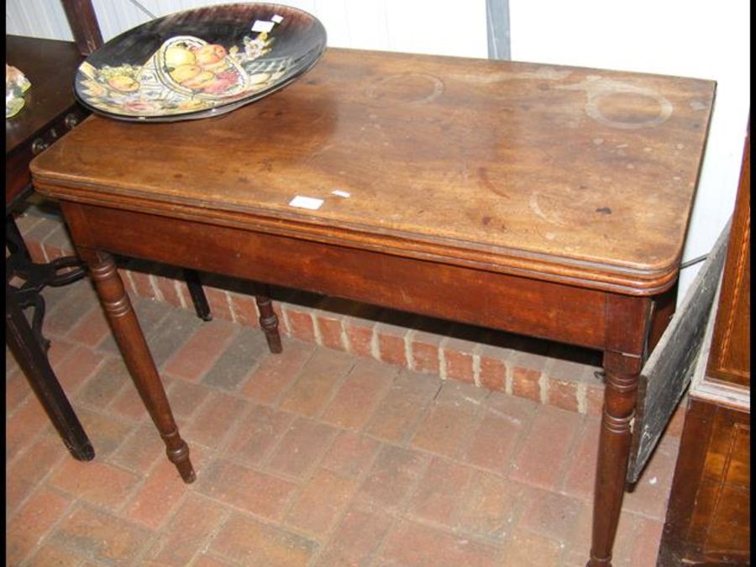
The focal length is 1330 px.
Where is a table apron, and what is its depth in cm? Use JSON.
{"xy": [352, 273], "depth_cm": 180.1}
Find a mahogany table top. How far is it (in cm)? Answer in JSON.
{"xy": [425, 164], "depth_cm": 180.3}
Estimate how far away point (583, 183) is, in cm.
173.0
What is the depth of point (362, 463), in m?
2.317
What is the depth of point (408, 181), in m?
1.775
